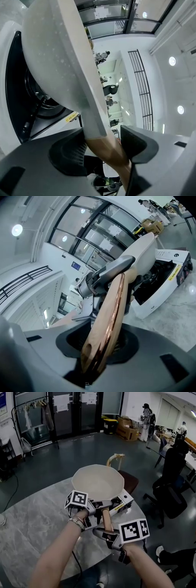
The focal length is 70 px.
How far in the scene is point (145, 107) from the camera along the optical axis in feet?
11.191

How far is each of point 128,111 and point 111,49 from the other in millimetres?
4480

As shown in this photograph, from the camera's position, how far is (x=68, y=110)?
0.230m

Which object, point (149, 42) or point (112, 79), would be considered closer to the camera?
point (149, 42)

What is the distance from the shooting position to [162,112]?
3255mm

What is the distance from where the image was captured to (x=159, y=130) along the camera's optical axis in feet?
11.118

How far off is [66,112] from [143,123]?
473.1 centimetres

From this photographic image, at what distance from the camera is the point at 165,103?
10.213 feet

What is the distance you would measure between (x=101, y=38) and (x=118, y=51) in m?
1.440

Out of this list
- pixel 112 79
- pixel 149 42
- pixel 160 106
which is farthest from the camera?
pixel 112 79

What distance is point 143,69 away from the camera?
3.269 meters

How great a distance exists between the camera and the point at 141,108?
345.3 centimetres

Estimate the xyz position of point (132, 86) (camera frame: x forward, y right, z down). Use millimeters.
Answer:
(3473, 1975, -664)

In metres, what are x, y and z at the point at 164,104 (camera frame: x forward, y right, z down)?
(3.200, 4.400, 0.460)

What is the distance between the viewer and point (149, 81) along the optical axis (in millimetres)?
3265

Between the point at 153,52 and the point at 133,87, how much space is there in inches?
111.31

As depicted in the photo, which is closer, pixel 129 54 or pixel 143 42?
pixel 143 42

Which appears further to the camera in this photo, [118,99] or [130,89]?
[118,99]

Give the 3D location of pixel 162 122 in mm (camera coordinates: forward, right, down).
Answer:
(3336, 4542, 1890)

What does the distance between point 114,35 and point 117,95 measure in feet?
18.077

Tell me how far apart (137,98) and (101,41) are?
3598mm

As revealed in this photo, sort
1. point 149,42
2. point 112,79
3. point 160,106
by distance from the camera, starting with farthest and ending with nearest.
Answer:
point 112,79 > point 160,106 > point 149,42

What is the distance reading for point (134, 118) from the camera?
3.715 metres
